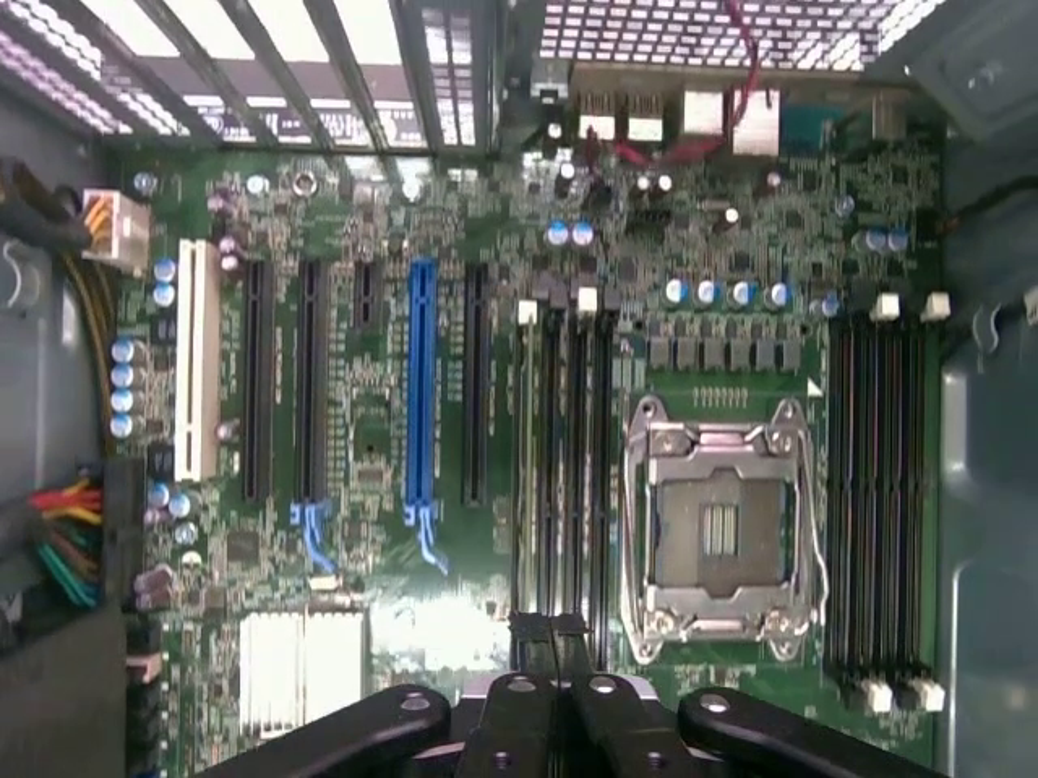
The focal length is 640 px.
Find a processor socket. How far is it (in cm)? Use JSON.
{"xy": [719, 495], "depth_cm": 24.8}
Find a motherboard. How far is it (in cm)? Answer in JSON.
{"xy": [456, 397], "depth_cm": 24.7}
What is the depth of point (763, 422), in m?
0.25
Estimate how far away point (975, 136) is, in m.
0.21
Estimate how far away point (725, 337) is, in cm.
25.1
